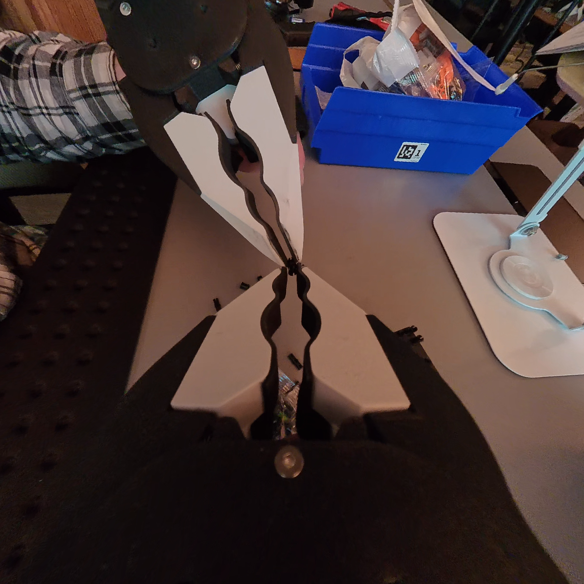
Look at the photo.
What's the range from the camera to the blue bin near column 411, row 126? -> around 0.328 metres
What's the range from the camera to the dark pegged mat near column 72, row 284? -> around 0.216 metres
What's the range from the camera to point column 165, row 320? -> around 0.231 metres
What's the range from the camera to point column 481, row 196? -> around 0.385 metres
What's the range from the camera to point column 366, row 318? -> around 0.093 metres
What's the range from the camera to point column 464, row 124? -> around 0.329 metres
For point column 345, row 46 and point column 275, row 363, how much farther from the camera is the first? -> around 0.327 metres
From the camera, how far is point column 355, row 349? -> around 0.080 metres
